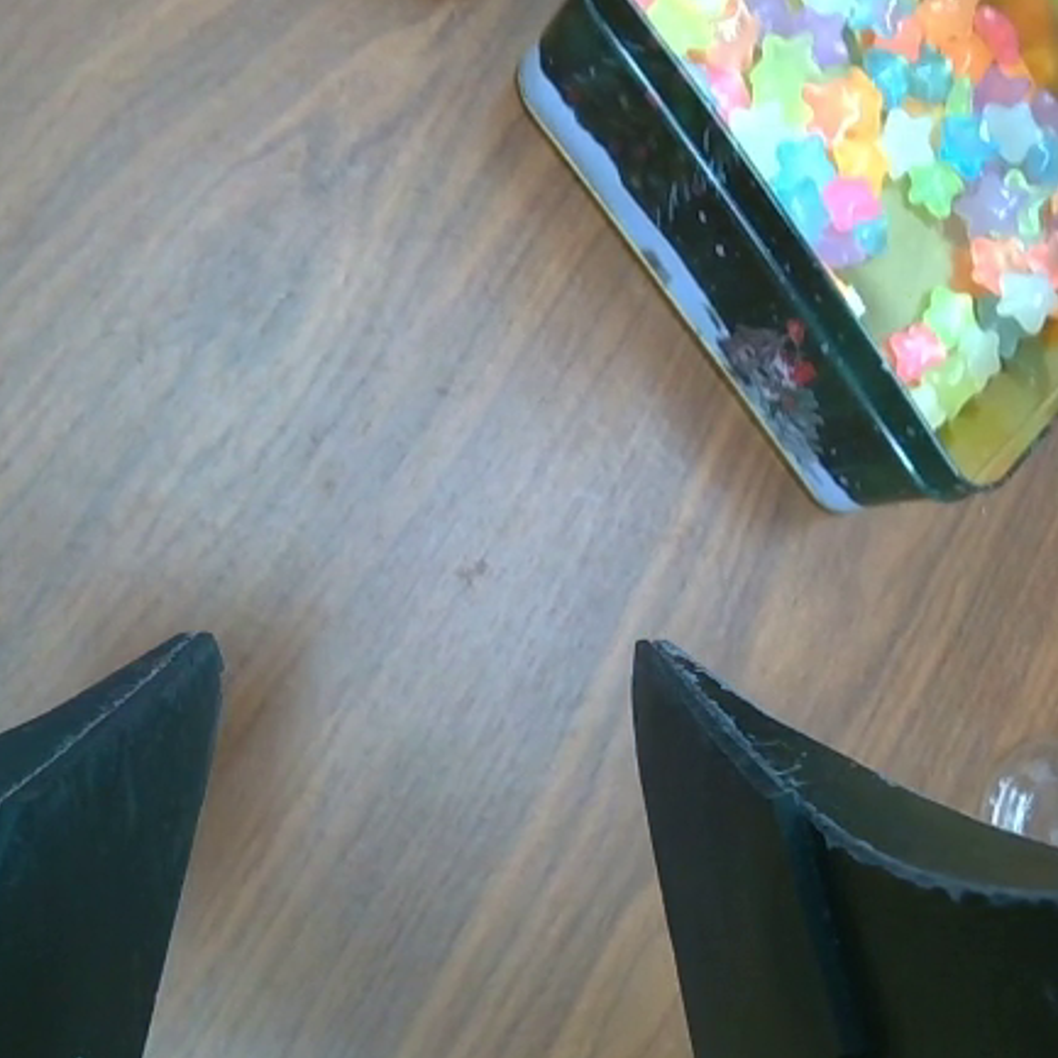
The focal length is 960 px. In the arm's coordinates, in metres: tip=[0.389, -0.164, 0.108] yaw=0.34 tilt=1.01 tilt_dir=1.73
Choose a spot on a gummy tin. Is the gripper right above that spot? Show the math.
Gummy tin: at (910, 311)
Where the gripper would land: (330, 650)
Gap right in the picture ≈ 0.181 m
Gap up in the picture ≈ 0.106 m
Picture right, in the arm's axes = (cos(yaw), sin(yaw)) = (cos(0.34), sin(0.34)) = (0.943, 0.333)
Picture up, in the arm's axes = (-sin(yaw), cos(yaw)) = (-0.333, 0.943)
Move = gap right × picture right + gap up × picture up = 0.181 × (0.943, 0.333) + 0.106 × (-0.333, 0.943) = (0.135, 0.160) m
New position = tip + move = (0.389, -0.164) + (0.135, 0.160) = (0.524, -0.004) m
Length of the move = √(0.135² + 0.160²) = 0.209 m
Lined up (within 0.02 m)? 0.209 ≥ 0.02, so no
